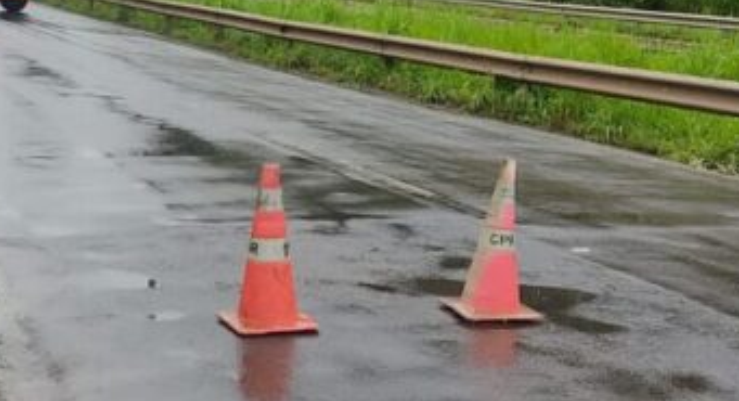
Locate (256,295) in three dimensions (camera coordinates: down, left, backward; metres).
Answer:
(0.46, 0.55, -7.16)

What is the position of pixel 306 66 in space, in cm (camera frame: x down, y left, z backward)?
(-217, 102, -2415)

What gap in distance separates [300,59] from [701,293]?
54.5 ft

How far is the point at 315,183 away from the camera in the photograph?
11864 mm

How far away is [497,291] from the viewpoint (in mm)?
7592

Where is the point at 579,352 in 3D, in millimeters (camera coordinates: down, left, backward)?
(718, -991, -7063)

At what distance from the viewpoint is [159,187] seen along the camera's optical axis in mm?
11278

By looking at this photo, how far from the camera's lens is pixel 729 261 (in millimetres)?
9411

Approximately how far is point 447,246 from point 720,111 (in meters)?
5.56

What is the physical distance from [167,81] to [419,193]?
9.71 metres

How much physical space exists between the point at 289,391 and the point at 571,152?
8.99 meters

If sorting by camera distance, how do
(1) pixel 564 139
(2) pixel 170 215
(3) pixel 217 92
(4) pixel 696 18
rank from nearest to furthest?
(2) pixel 170 215
(1) pixel 564 139
(3) pixel 217 92
(4) pixel 696 18

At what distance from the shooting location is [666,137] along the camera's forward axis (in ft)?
50.9

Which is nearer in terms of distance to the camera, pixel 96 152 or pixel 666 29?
pixel 96 152

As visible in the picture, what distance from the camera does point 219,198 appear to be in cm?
1090

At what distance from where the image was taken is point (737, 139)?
14318mm

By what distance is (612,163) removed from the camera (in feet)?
46.3

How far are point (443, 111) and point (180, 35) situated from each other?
44.7 feet

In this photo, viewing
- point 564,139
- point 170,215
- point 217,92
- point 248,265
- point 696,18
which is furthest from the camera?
point 696,18

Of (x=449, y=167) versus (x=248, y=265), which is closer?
(x=248, y=265)

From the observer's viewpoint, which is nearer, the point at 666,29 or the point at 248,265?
the point at 248,265

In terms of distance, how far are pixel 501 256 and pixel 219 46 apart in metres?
21.2

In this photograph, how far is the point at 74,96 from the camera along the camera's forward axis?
17.9m
